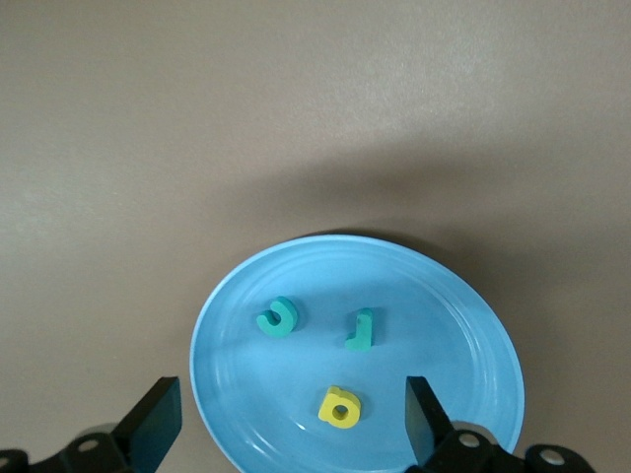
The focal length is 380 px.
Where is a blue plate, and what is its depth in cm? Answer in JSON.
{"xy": [261, 384], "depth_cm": 25.4}
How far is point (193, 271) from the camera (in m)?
0.250
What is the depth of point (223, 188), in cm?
23.0
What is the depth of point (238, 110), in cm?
21.5
